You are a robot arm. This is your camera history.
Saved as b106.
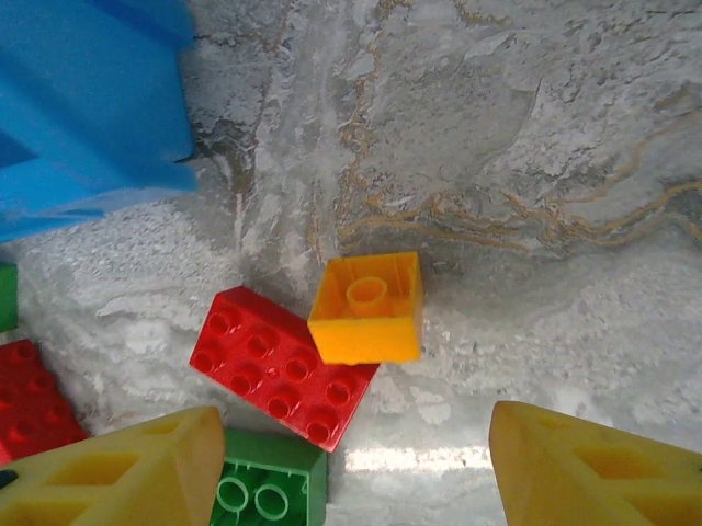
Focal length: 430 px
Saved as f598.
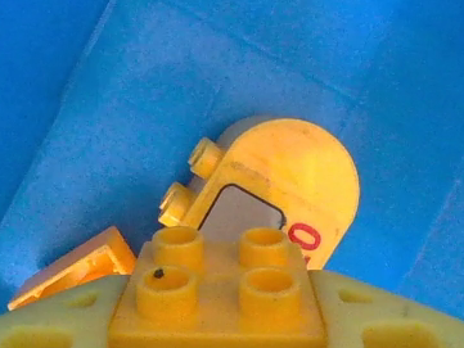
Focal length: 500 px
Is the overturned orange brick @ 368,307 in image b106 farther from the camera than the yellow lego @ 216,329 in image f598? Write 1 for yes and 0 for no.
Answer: 1
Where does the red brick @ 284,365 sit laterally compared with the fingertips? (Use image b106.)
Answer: 1.0 in left
